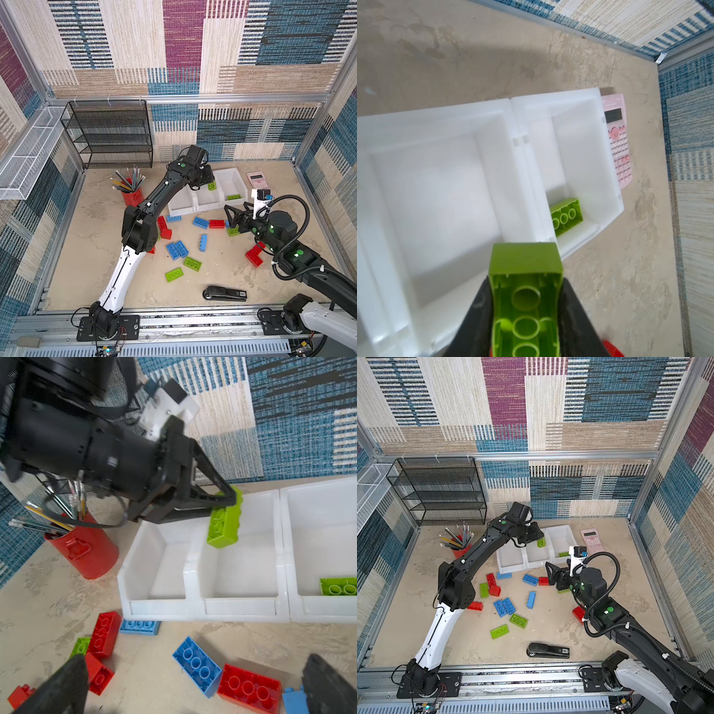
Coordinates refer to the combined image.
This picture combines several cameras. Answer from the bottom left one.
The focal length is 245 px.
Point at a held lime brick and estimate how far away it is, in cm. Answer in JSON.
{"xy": [222, 525], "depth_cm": 27.0}
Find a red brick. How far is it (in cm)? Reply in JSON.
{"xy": [249, 689], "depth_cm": 26.9}
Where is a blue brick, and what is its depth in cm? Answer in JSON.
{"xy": [197, 664], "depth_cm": 30.9}
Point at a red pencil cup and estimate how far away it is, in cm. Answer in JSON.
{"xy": [85, 552], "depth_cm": 46.7}
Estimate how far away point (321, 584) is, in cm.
30.9
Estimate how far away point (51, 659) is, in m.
0.408
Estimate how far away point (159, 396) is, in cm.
25.6
